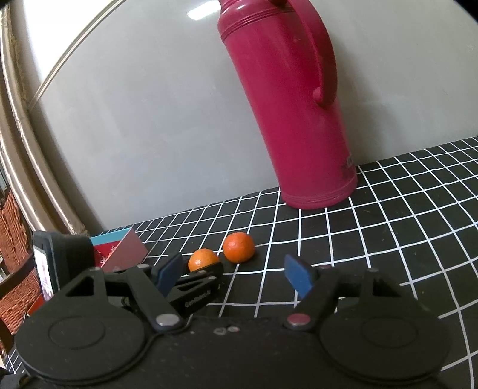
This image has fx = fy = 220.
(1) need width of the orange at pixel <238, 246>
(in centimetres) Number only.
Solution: 3.8
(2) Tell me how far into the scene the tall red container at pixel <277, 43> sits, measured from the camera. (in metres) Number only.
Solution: 0.211
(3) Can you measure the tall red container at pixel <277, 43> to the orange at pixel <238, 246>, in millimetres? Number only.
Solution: 251
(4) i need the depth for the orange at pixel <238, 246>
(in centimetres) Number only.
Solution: 26.2
